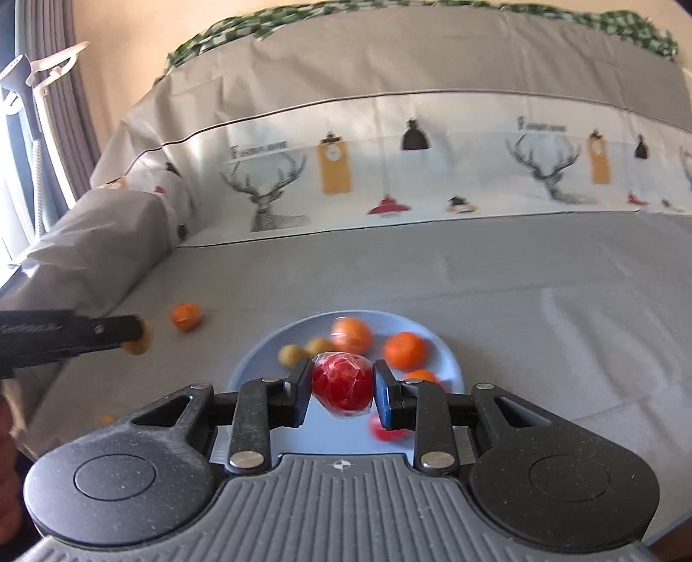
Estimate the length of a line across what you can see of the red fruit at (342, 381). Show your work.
Real span ≈ 2.7 cm
Edges: (342, 352), (342, 416)
Span in pixels = 416 - 352 = 64 px
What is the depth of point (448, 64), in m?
0.512
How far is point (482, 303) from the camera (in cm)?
35.2
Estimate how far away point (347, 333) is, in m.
0.303
